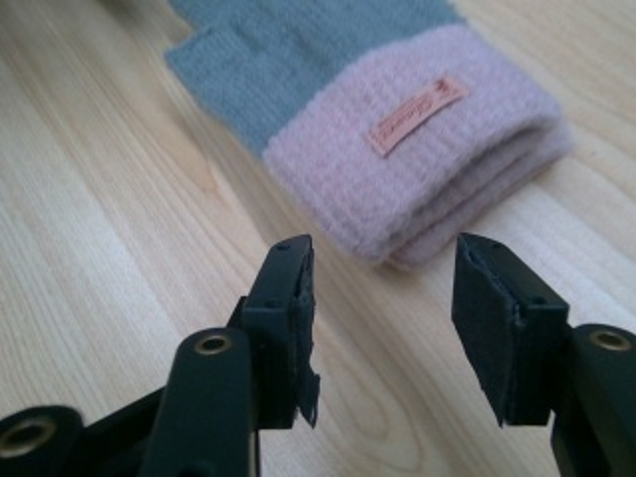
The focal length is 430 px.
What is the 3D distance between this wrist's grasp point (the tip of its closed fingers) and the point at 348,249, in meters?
0.016

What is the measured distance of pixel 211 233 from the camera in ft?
0.533

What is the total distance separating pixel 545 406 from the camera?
0.071m

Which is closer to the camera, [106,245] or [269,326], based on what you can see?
[269,326]

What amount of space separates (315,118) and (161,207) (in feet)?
0.237

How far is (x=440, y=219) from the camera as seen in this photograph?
0.134 meters

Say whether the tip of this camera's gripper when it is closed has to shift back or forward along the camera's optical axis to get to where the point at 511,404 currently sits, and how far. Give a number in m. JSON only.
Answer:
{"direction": "back", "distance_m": 0.039}

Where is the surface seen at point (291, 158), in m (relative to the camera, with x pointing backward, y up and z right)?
(-0.134, 0.025, -0.008)

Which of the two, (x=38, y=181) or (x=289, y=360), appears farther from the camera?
(x=38, y=181)

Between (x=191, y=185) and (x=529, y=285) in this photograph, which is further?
(x=191, y=185)

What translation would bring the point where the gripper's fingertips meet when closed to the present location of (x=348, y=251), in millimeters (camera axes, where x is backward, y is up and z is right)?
(-15, 3, -7)

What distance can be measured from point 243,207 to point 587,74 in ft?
0.476

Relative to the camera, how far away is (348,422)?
133 mm

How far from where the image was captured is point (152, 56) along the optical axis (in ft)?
0.644

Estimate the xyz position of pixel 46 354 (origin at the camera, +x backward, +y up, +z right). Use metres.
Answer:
(-0.156, -0.040, -0.094)

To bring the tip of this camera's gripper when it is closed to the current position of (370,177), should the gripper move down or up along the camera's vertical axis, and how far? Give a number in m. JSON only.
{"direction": "up", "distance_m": 0.024}

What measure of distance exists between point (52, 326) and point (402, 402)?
0.409 ft

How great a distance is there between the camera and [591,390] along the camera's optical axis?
0.189 ft

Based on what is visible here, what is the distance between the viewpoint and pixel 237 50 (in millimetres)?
169

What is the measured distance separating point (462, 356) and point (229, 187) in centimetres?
10.3

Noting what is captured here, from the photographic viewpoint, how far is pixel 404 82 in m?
0.128

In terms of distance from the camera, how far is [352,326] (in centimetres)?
14.3

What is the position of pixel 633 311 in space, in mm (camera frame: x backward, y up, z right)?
(-133, -24, 102)

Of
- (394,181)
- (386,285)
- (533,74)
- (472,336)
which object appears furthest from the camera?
(533,74)

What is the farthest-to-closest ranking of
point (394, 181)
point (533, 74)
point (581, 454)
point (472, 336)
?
point (533, 74), point (394, 181), point (472, 336), point (581, 454)

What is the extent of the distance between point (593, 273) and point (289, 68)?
5.15 inches

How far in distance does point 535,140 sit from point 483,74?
0.086ft
